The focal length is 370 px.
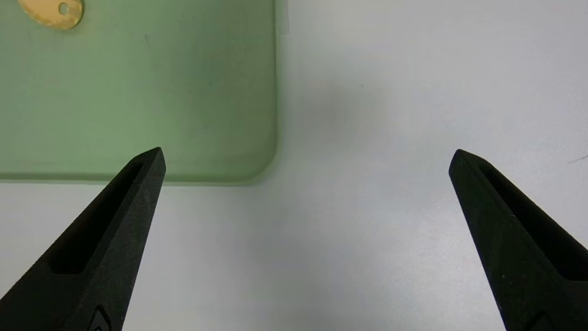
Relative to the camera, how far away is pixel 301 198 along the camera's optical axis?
28.1 centimetres

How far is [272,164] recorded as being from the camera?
11.11 inches

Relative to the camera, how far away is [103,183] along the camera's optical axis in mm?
307

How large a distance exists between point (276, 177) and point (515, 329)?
8.29 inches

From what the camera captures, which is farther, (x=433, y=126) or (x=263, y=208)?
(x=263, y=208)

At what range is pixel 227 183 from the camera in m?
0.29

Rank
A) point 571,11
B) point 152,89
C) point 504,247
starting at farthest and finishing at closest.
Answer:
point 152,89
point 571,11
point 504,247

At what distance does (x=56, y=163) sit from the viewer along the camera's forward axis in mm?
312

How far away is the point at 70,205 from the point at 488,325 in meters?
0.35

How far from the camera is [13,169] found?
1.051 ft

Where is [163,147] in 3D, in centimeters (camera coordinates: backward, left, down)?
(-29.4, 10.5, -1.4)

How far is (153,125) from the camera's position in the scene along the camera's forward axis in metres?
0.29

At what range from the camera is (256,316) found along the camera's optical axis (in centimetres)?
29.5

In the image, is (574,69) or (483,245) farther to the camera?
(574,69)

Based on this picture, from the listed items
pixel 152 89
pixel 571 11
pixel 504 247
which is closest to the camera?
pixel 504 247

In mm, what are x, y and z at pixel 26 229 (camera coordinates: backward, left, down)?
(-325, 246, 59)

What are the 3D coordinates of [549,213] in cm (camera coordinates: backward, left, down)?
(-25.4, -16.9, 3.2)

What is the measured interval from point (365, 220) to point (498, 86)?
0.411ft

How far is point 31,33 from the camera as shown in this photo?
0.30m

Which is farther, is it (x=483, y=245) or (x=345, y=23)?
(x=345, y=23)

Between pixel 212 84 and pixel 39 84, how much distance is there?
15.8 cm

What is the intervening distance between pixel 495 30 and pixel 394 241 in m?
0.16

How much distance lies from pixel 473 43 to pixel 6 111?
380 millimetres
